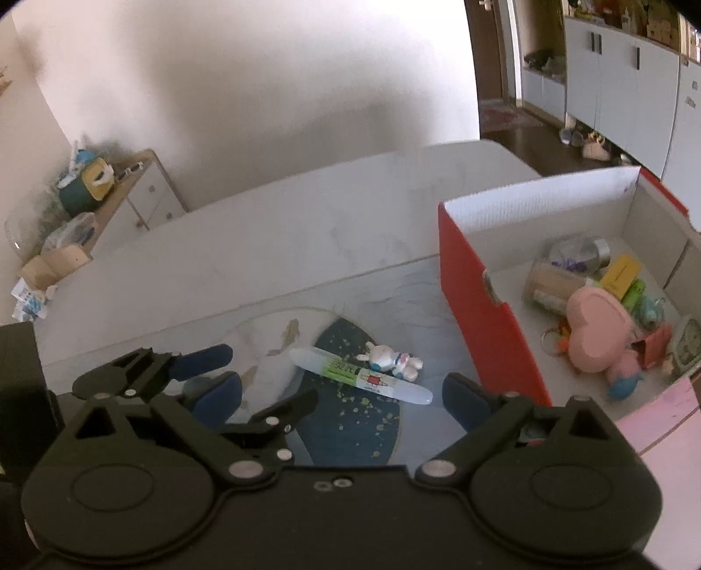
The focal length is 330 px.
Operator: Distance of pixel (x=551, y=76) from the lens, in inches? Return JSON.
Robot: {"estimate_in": 57.8}
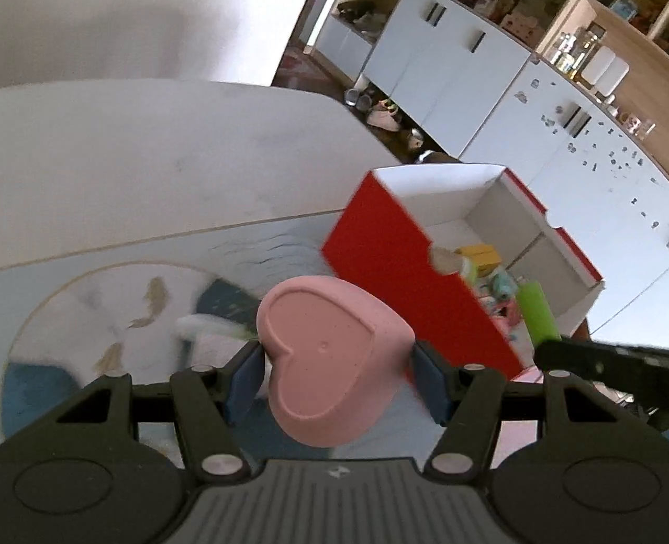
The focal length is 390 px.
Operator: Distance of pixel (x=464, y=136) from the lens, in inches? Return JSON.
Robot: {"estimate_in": 79.7}
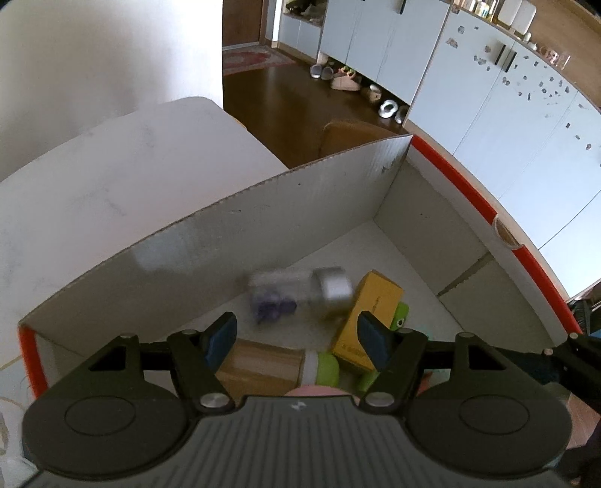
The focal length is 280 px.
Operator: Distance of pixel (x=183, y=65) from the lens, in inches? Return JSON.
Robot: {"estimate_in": 32.6}
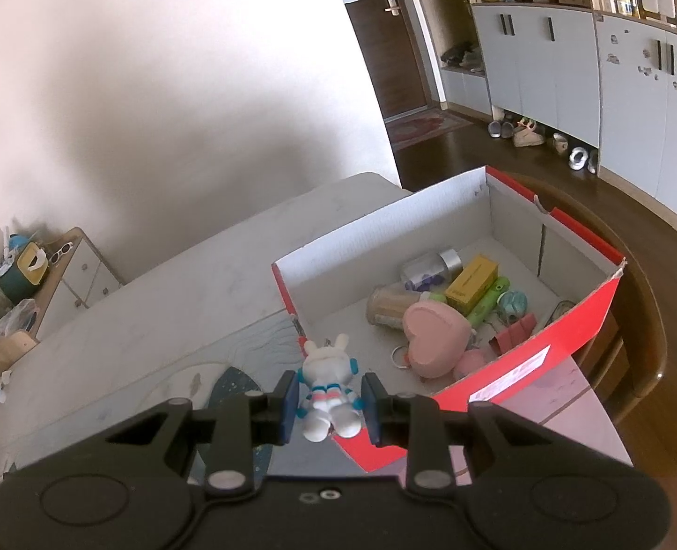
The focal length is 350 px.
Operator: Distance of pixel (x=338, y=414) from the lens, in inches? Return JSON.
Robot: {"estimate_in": 4.6}
